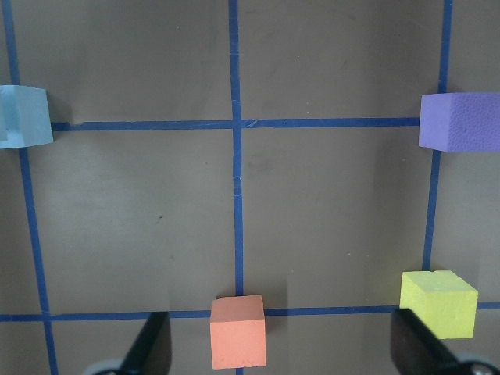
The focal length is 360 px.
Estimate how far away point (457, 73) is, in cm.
41.2
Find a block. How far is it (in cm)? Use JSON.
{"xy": [237, 318], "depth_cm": 40.5}
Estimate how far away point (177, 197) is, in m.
0.431
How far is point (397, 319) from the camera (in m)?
0.138
